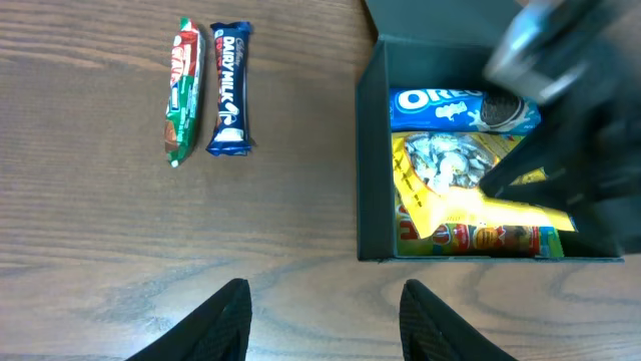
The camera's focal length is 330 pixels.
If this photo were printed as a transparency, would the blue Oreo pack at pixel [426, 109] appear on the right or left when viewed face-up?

right

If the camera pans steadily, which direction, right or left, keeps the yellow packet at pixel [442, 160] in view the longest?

right

